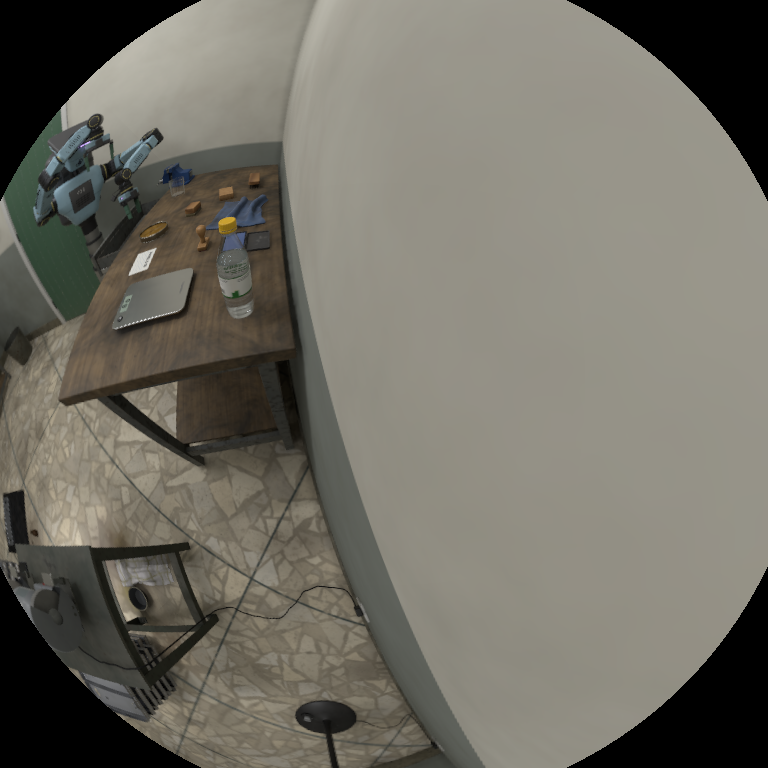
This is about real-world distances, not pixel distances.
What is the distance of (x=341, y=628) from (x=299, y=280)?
141.8 centimetres

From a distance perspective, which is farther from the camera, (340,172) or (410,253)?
(340,172)

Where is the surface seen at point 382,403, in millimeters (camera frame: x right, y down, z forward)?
(-1, 10, 136)

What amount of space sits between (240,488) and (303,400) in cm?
73.4

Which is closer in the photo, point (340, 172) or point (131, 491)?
point (340, 172)

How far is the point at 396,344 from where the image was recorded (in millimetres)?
108

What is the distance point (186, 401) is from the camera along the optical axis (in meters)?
0.942

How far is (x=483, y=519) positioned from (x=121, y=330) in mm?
742

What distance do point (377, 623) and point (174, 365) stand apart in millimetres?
728

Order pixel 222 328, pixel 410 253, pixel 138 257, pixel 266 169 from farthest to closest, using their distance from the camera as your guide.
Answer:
pixel 266 169
pixel 138 257
pixel 222 328
pixel 410 253

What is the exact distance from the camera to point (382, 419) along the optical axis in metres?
0.140

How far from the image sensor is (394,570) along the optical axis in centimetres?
17.8

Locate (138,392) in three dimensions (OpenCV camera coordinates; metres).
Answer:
(-1.521, 0.053, 1.068)

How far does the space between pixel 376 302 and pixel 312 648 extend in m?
1.481

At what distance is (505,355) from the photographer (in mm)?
56

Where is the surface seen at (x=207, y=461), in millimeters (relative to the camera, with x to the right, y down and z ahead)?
(-905, 397, 1056)

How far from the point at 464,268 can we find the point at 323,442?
0.416 m

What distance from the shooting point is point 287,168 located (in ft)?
1.868

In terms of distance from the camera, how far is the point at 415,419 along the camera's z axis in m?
0.104

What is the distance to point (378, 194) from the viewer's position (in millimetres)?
96

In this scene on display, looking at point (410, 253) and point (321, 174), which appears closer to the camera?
point (410, 253)

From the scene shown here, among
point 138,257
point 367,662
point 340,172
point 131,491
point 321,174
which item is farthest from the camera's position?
point 131,491

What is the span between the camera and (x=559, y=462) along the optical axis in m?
0.044
